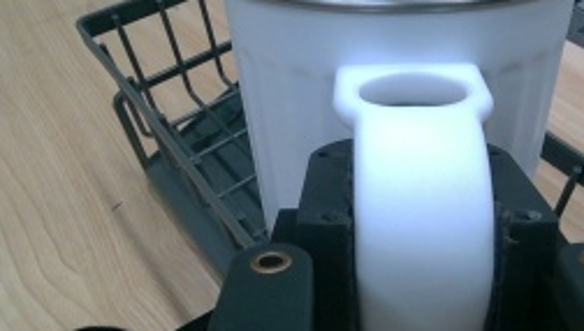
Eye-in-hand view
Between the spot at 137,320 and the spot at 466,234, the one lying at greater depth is the spot at 137,320.
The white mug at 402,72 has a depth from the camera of 9.1 cm.
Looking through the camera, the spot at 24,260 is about 27.1 cm away.
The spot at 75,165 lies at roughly 31.1 cm from the camera.
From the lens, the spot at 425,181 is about 7.4 cm away.
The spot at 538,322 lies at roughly 7.2 cm from the camera.
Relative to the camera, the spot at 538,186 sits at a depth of 25.8 cm.
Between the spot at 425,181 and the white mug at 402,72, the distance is 2.6 cm.
